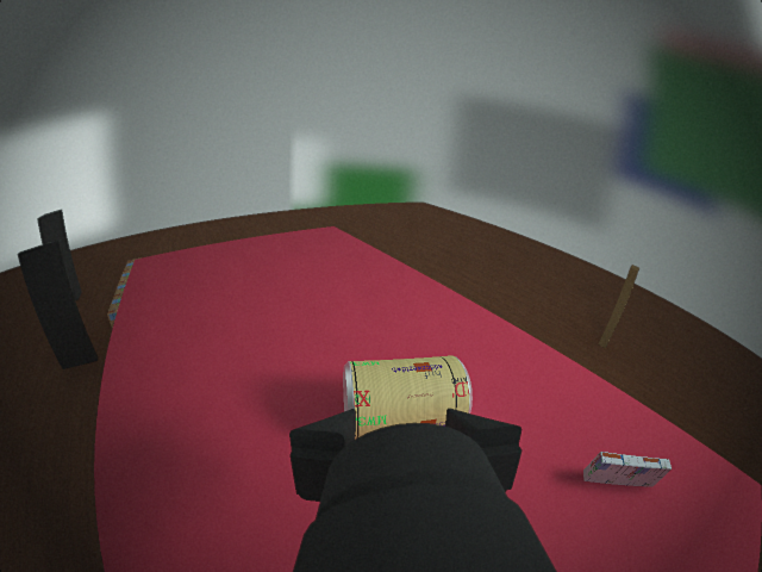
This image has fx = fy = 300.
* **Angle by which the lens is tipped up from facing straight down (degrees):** 64°
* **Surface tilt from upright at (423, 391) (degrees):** 54°
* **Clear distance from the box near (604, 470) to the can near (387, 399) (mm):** 144 mm
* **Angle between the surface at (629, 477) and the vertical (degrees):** 0°
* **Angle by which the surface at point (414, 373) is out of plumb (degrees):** 82°
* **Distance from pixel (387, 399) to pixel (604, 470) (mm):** 229 mm
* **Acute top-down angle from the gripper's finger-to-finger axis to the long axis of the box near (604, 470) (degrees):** 22°
